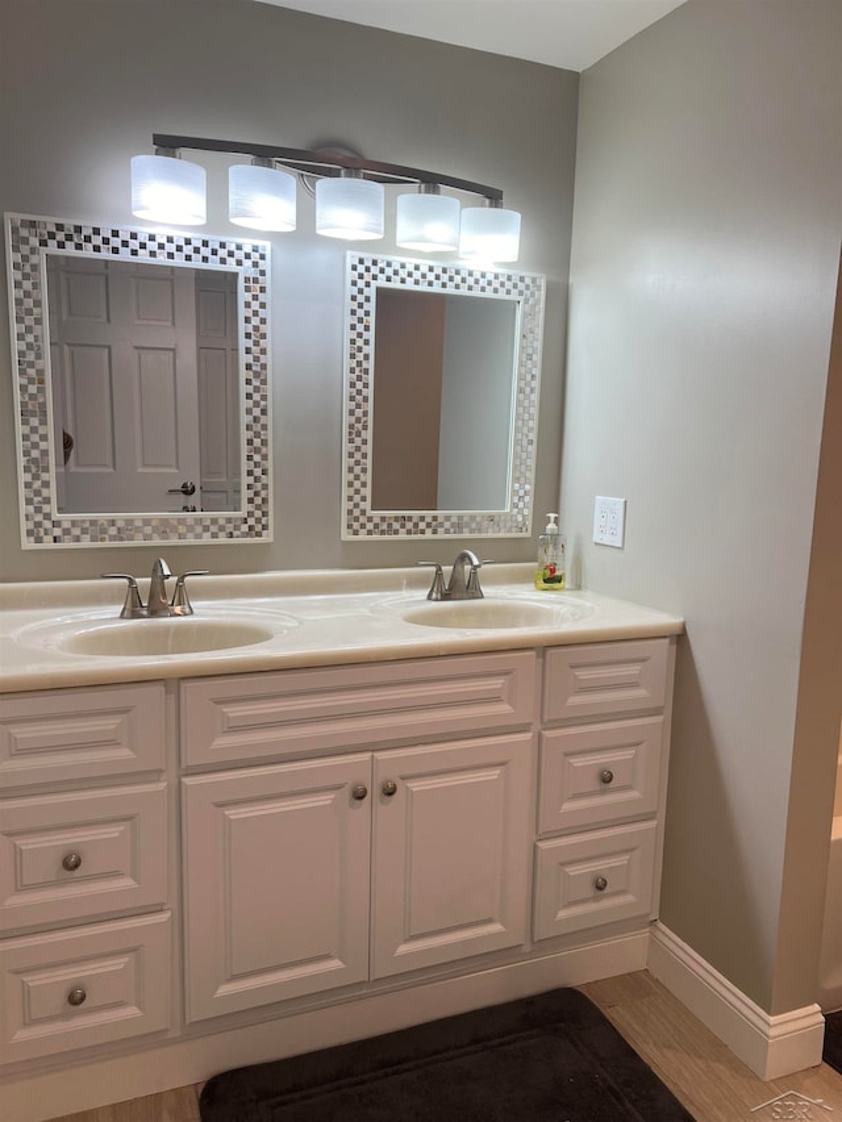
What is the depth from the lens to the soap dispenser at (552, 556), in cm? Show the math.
Edges: (550, 513), (550, 590)
Actual size parallel to the image plane ≈ 21.2 cm
Size in pixels = 590 − 513 = 77 px
Focal length ≈ 830 px
Distance from the camera = focal length × actual size / size in pixels = 830 × 21.2 / 77 = 228.5 cm
